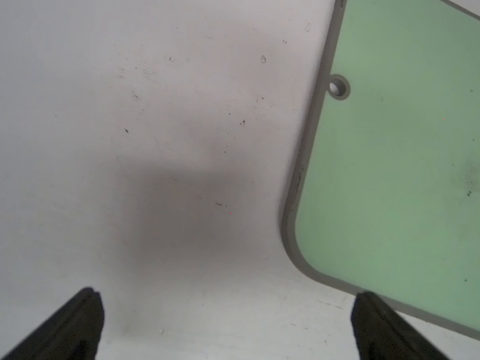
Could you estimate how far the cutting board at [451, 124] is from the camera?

About 0.202 m.

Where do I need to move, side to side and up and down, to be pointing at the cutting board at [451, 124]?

0.167 m to the right; 0.014 m up.

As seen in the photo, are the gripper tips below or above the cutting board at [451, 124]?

Below.

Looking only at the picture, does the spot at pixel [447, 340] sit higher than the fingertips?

No.

